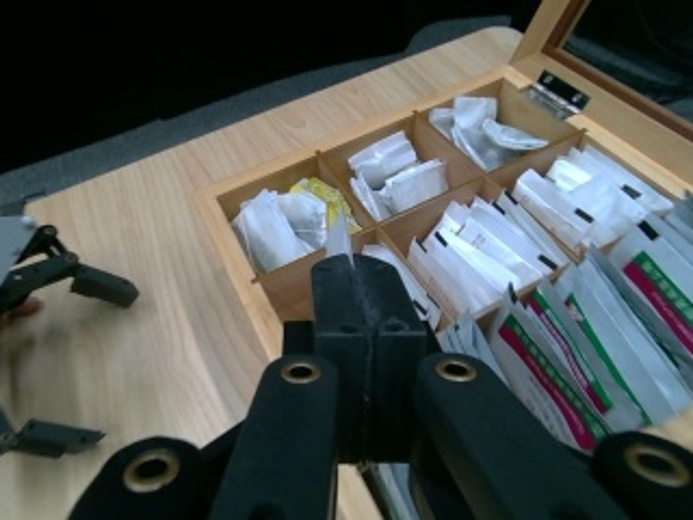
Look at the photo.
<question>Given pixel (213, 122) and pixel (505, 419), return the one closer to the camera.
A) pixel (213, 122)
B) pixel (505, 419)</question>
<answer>B)</answer>
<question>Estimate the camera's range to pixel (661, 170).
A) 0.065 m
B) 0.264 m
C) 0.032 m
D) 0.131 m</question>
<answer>B)</answer>
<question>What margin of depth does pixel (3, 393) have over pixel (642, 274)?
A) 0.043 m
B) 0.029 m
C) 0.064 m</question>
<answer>C)</answer>
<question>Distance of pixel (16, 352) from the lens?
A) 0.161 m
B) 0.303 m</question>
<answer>B)</answer>
